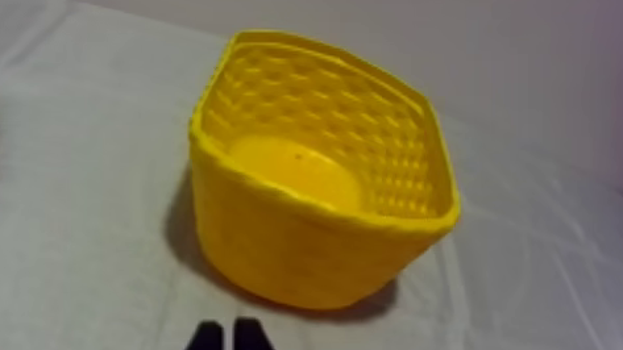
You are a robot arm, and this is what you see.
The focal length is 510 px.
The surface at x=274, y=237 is 2.6 inches above the work surface.
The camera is 10.6 inches above the work surface.
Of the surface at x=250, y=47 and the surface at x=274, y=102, the surface at x=250, y=47 is higher.
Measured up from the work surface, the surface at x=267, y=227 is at 2.9 inches.
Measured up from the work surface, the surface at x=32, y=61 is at 0.0 inches.
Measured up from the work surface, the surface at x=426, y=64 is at 2.1 inches.
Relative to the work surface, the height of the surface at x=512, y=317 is 0.0 inches.
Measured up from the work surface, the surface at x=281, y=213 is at 3.5 inches.
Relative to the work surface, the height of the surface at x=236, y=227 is 2.3 inches.
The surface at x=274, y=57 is 3.3 inches above the work surface.
